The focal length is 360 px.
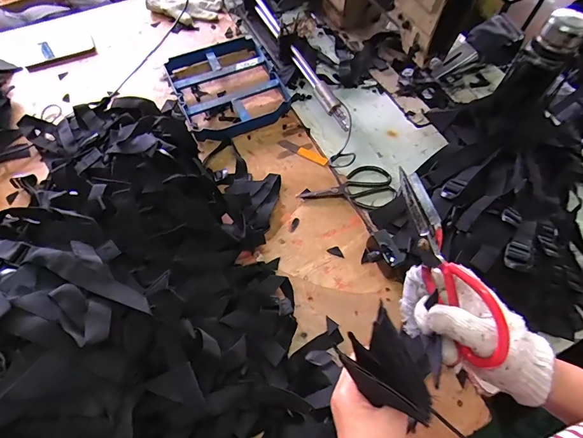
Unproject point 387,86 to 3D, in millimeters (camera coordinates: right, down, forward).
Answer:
(215, -298, 804)

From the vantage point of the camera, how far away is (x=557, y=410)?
1.093ft

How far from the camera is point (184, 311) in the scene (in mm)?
476

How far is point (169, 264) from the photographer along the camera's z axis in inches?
19.81

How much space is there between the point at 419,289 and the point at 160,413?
1.184 feet

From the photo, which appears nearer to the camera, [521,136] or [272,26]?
[521,136]

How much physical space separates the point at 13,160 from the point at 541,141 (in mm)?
1004

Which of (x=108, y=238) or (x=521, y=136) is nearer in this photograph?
(x=108, y=238)

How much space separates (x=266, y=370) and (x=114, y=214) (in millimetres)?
306

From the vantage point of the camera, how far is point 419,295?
38.9cm

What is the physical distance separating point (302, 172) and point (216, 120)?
0.223m

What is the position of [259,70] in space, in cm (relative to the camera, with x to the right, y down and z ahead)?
(-7.1, -33.6, 81.1)

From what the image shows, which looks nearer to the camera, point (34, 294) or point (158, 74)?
point (34, 294)

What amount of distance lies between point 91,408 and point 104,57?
2.552ft

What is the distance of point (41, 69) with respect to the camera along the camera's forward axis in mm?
831

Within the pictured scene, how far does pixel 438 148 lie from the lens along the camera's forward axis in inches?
29.14

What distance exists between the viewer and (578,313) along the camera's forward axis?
58.4 cm

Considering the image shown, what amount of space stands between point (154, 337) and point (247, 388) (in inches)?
5.47

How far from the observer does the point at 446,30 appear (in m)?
0.679

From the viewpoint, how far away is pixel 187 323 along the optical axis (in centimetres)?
46.5

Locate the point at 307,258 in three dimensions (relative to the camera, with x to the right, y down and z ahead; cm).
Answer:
(2.8, 7.1, 64.1)

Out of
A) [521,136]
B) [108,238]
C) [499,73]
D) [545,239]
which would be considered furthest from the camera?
[499,73]

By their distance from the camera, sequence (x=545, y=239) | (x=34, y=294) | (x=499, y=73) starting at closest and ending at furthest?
(x=34, y=294), (x=545, y=239), (x=499, y=73)
